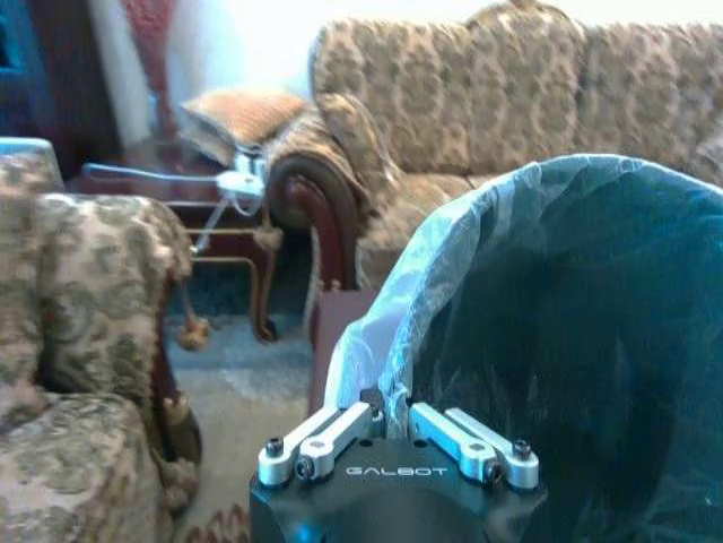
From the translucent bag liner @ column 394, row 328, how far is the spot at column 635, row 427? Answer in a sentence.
They're about 201mm apart.
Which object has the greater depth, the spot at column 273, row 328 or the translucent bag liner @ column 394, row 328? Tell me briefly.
Probably the spot at column 273, row 328.
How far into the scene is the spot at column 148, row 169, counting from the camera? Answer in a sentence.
It's about 1547mm away.
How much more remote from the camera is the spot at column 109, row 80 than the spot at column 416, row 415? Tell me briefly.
By about 1779mm.
